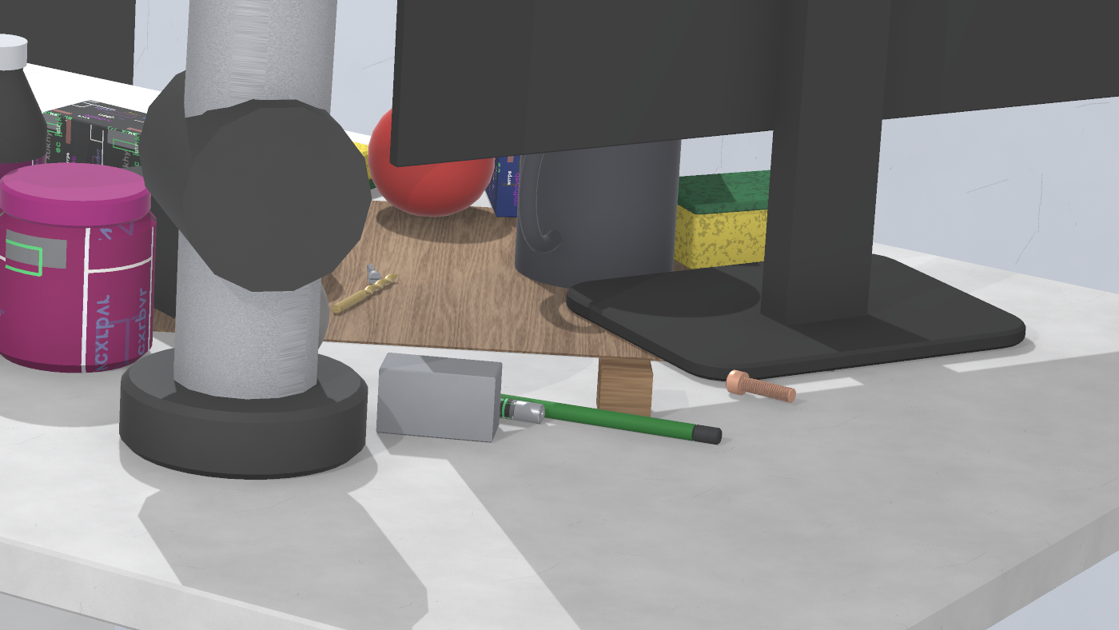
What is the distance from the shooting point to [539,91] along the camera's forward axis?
8.763ft

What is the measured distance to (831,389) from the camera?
2.694 meters

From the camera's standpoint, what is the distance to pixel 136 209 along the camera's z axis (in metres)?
2.639

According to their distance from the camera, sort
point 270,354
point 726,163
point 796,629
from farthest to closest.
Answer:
point 726,163 → point 270,354 → point 796,629

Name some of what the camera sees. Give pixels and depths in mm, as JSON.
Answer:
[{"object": "block", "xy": [439, 397], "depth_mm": 2569}, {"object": "bolt", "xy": [372, 274], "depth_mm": 2830}]

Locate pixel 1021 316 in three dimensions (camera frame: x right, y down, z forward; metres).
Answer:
(0.262, 0.001, 2.849)

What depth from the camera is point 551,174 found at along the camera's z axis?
9.304 feet

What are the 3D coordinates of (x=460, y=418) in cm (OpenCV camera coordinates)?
(-5.1, 5.3, 257.0)

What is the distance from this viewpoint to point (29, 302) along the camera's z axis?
263.4cm

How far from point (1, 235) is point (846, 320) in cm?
47.8

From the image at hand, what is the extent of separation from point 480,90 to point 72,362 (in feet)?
0.849

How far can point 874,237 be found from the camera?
10.599 ft

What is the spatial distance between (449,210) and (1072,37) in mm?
386

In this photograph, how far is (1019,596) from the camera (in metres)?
2.452

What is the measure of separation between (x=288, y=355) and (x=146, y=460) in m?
0.089

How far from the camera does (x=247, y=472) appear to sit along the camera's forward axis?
2490mm

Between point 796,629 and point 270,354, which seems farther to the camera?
point 270,354

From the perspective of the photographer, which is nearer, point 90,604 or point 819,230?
point 90,604
